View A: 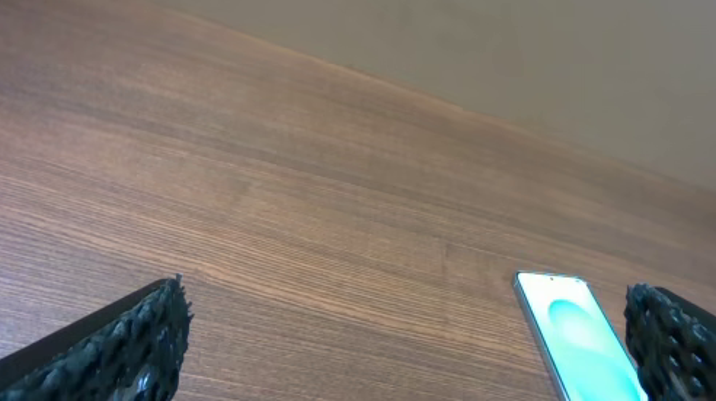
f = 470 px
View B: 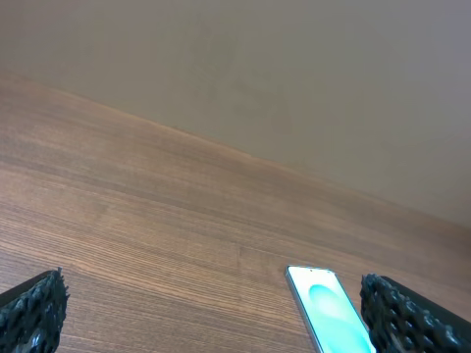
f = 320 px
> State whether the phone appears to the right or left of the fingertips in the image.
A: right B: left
A
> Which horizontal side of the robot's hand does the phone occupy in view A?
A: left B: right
B
